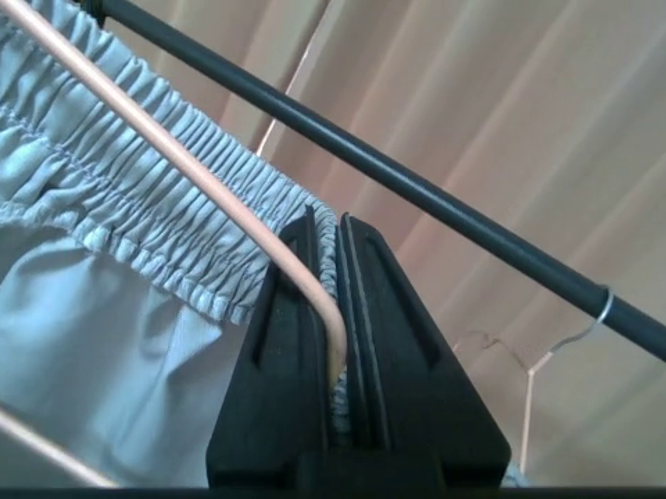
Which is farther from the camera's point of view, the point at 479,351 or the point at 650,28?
the point at 479,351

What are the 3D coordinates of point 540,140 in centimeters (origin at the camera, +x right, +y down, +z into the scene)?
(26.5, -14.1, 60.4)

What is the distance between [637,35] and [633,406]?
1.738 ft

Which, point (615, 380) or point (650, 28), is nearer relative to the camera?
point (650, 28)

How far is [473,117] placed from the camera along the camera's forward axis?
1.966 feet

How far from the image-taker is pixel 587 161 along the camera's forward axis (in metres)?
0.600

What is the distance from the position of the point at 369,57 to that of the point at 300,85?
101 millimetres

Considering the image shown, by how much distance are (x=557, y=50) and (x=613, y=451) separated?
631 millimetres

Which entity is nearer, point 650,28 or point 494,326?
point 650,28

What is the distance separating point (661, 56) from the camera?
544 millimetres

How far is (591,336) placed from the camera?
689 mm

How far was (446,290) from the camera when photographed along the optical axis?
71.2 cm

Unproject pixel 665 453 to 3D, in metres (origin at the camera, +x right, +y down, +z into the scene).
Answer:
(0.520, 0.322, 0.749)

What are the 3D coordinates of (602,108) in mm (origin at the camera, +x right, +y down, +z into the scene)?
(327, -172, 575)

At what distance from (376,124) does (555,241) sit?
29.5cm

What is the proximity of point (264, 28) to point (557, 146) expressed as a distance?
421mm

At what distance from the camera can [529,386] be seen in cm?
74.5

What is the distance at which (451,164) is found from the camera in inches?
24.77

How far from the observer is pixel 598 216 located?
619 millimetres

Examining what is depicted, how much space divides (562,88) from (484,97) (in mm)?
90

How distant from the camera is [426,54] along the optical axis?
1.931ft
